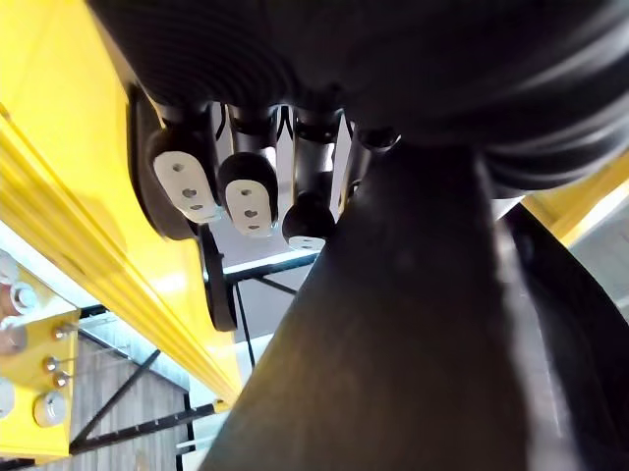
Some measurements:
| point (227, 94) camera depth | 3 inches |
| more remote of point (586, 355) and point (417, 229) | point (586, 355) |
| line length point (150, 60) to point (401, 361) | 3 inches |
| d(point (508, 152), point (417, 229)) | 1 inch |
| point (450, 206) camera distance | 3 inches |
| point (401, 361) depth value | 2 inches |
